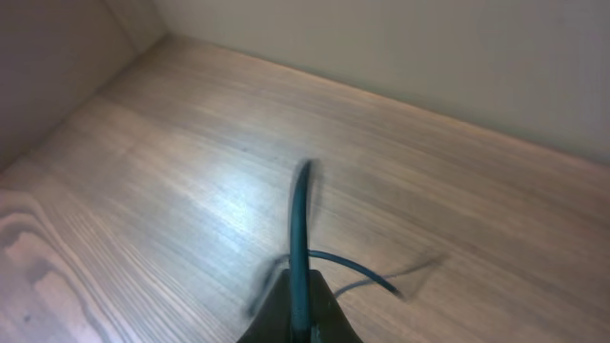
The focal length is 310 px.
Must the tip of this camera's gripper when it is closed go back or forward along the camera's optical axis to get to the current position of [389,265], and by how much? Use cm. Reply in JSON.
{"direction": "forward", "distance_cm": 36.0}

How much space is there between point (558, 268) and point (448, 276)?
14.3 cm

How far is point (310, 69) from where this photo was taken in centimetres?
71.1

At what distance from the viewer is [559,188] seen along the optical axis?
471 mm

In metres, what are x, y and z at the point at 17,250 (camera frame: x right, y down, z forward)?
(-0.543, 0.151, 0.586)

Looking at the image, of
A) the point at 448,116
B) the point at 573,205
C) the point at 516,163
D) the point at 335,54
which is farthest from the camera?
the point at 335,54

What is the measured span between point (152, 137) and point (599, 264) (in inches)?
31.68

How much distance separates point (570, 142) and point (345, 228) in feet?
1.276

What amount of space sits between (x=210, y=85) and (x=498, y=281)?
2.275 feet

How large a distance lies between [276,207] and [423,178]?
0.254 metres

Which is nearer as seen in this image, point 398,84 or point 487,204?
point 487,204

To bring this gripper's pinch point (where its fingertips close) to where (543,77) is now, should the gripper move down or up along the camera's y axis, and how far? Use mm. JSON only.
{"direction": "up", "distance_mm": 169}

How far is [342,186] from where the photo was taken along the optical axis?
53.9 cm

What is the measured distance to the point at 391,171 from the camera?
537 mm

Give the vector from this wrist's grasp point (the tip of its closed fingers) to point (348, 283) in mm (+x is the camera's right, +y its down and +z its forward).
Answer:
(68, 130, 356)

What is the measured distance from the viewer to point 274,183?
56.6cm

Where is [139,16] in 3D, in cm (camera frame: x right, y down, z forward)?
(-44.0, -41.9, 83.1)

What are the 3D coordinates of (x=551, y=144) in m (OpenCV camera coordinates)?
(0.418, -0.045, 0.512)

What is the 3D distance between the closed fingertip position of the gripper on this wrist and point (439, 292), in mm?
403

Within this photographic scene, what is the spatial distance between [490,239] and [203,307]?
440 millimetres

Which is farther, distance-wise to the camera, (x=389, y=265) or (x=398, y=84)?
(x=398, y=84)

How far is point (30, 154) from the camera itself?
728mm

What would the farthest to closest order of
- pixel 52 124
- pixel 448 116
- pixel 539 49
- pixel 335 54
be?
pixel 52 124 > pixel 335 54 > pixel 448 116 > pixel 539 49

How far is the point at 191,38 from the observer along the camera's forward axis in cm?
88.0

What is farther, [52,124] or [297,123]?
[52,124]

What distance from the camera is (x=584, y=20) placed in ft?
1.199

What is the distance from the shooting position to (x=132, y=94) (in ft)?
2.576
